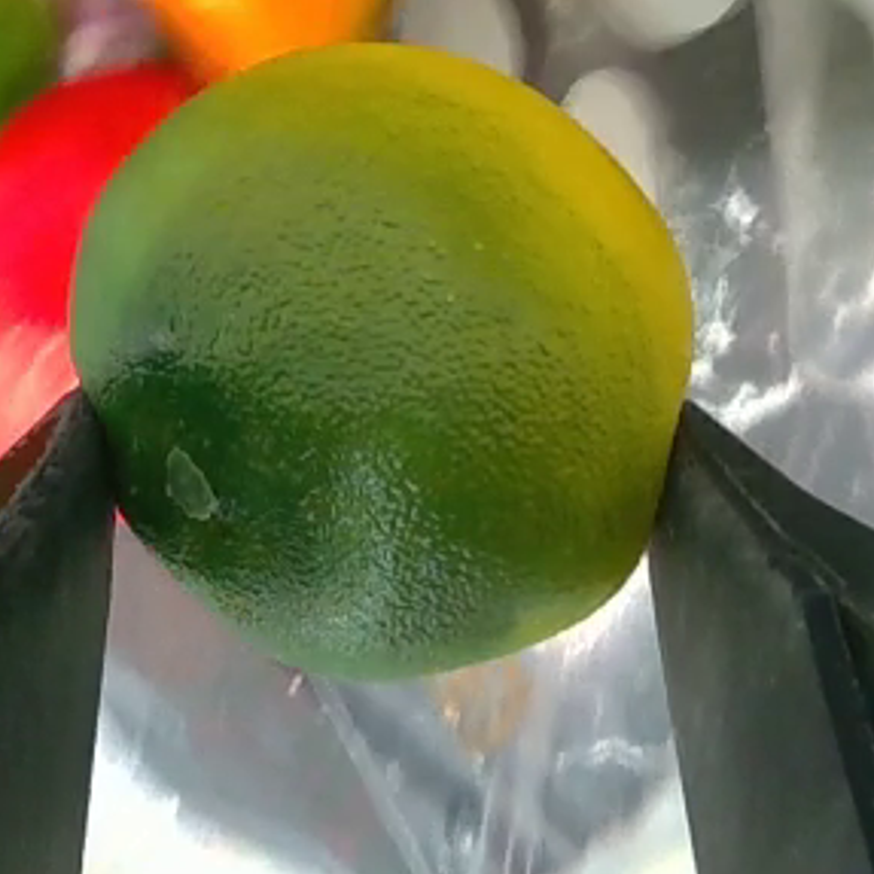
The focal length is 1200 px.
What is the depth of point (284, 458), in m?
0.116
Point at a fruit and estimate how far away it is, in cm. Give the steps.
Pixel: (382, 312)
Edges: (298, 56), (486, 657)
Span in the image = sqrt((486 - 298)**2 + (657 - 56)**2) = 630 px
Real span ~ 6.5 cm
Depth = focal length * real span / span in the image = 1200 * 6.5 / 630 = 12.4 cm
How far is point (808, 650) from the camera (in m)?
0.087
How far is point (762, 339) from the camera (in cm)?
21.5
